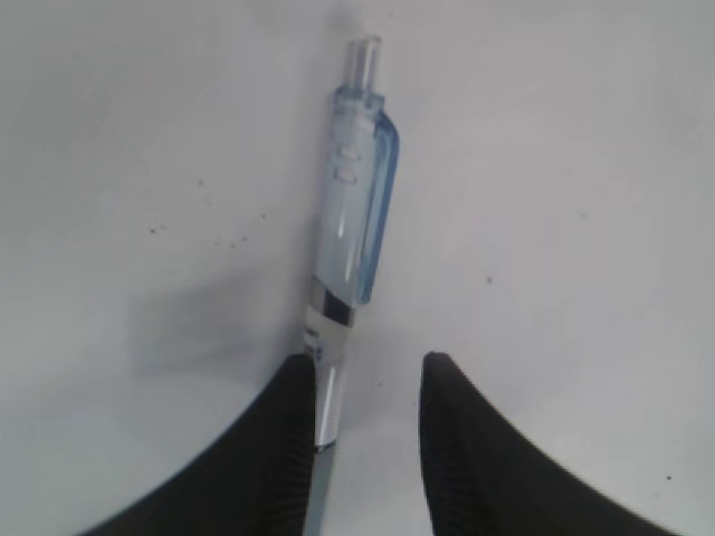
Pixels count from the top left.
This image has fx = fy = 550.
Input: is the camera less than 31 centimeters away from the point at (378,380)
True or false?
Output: True.
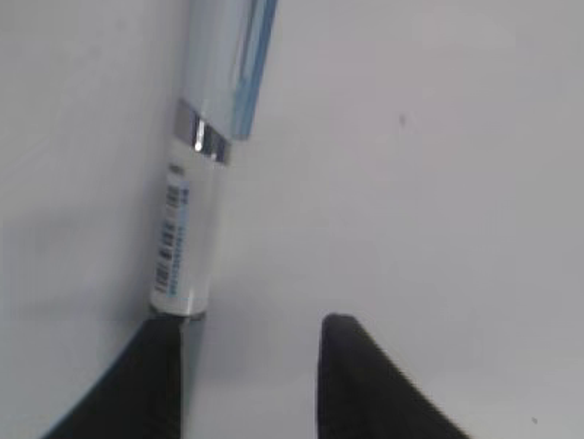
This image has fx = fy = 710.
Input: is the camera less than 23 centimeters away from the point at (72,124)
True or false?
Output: True.
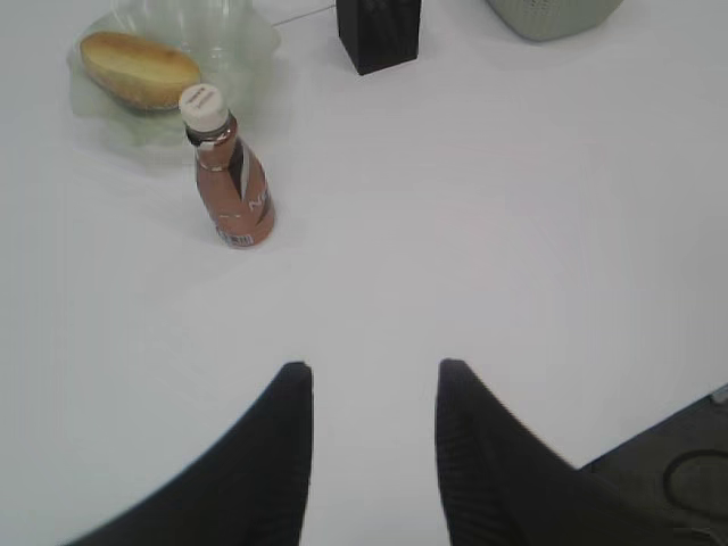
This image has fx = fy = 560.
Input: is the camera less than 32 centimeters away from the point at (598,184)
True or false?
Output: False.
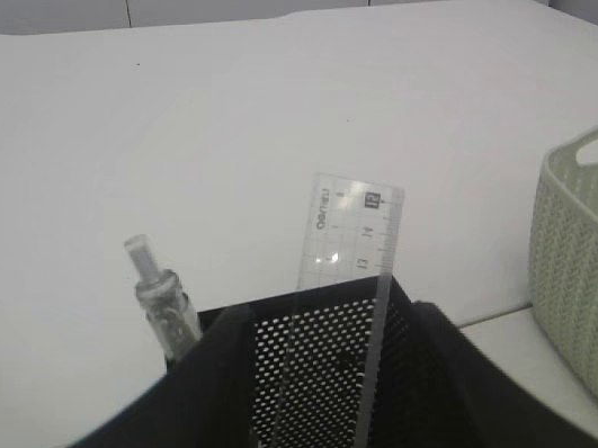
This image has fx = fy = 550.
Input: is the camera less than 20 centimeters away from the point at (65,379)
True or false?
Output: False.
